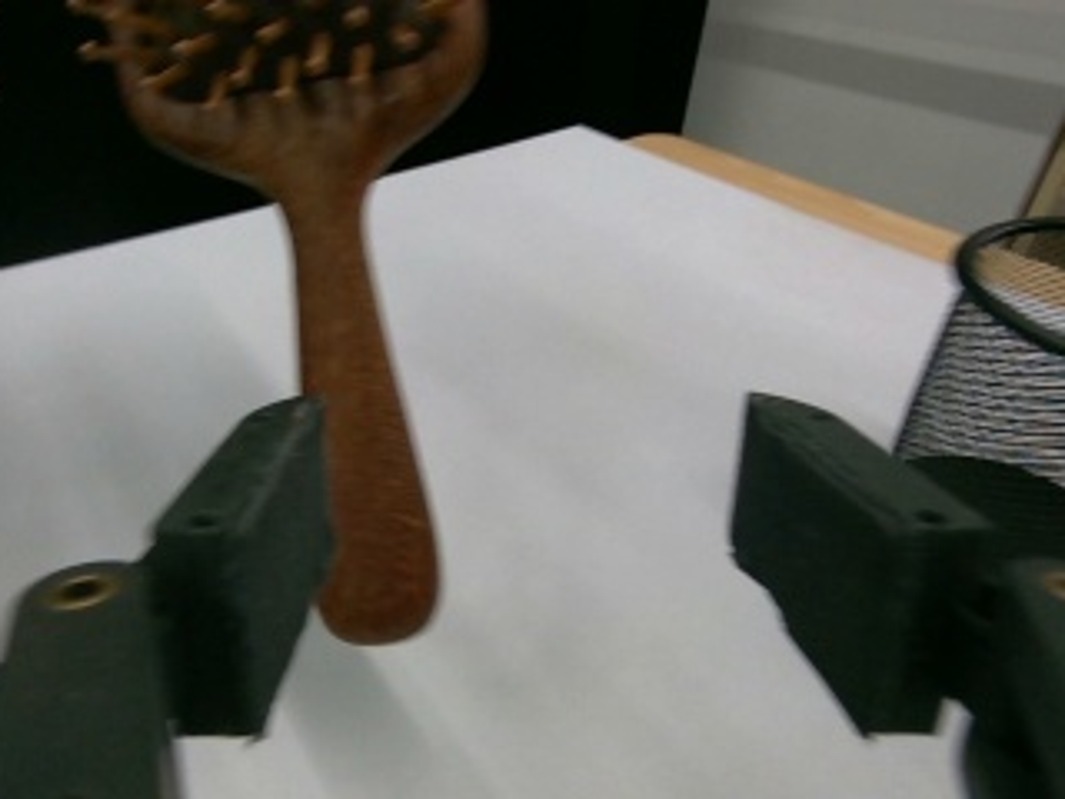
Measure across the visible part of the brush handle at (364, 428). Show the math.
Actual size ≈ 9.8 cm
Edges: (343, 194), (384, 642)
Apparent size = sqrt((384 - 343)^2 + (642 - 194)^2) = 450 px
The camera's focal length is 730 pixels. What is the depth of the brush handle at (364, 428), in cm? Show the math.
Distance from the camera = focal length * actual size / apparent size = 730 * 9.8 / 450 = 15.9 cm
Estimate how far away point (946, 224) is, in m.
1.333
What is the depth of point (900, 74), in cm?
130.1
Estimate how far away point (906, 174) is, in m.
1.354
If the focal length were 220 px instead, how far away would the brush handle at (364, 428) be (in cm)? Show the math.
Distance from the camera = focal length * actual size / apparent size = 220 * 9.8 / 450 = 4.8 cm
